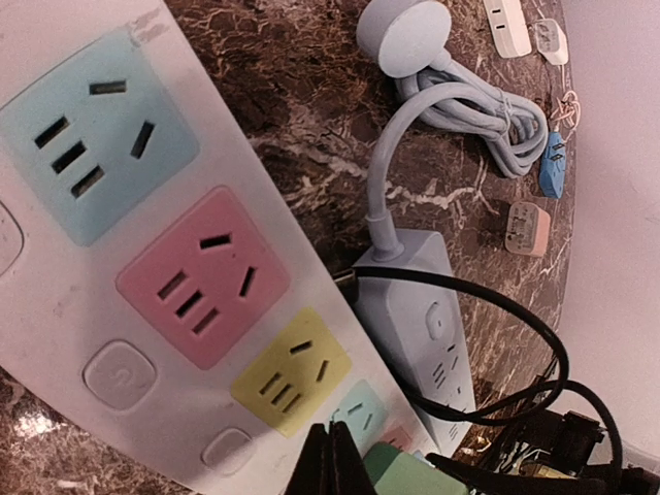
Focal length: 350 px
Compared with the jaws, is the white power strip at (x=175, y=315) on the left or the right? Reply in plain English.

Relative to the end effector, the white power strip at (x=175, y=315) falls on the left.

From the gripper's perspective, how far above or below its aim is the white power strip at (x=175, y=315)? I need it in centimetres. Reply in plain English.

The gripper-frame vertical offset from the gripper line to the white power strip at (x=175, y=315) comes out to 4.3 cm up.

